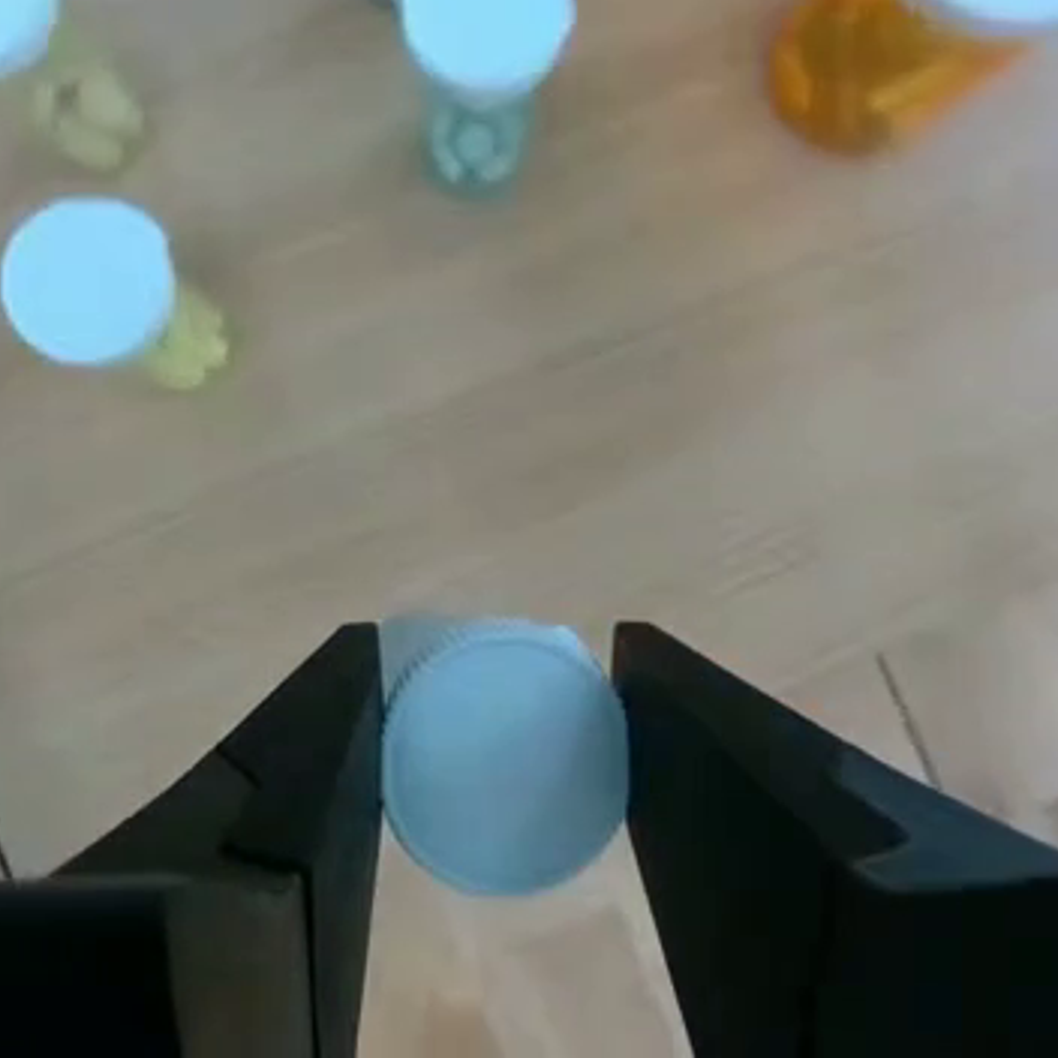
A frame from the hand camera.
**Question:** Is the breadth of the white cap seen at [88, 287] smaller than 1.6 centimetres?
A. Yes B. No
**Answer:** B

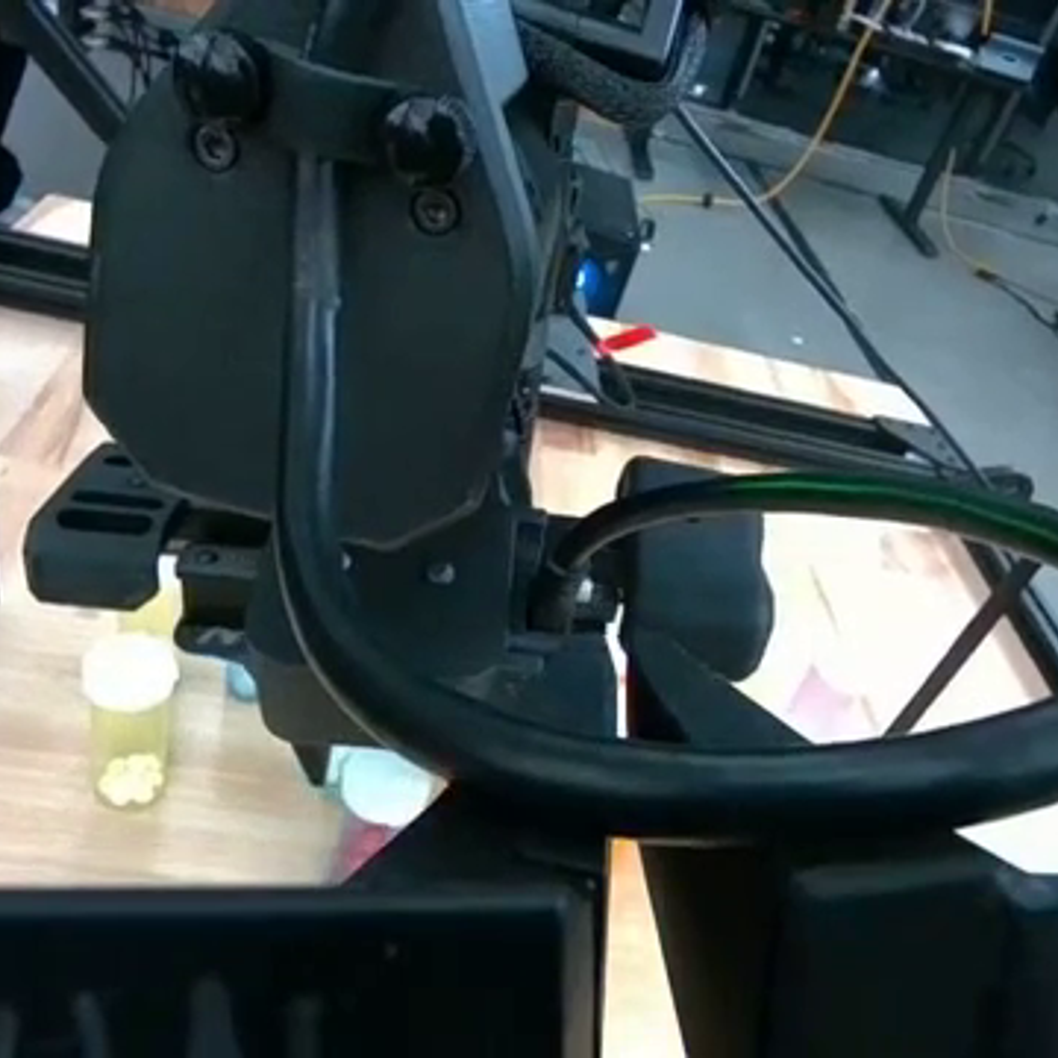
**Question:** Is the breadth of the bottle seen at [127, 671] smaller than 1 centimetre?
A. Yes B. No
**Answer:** B

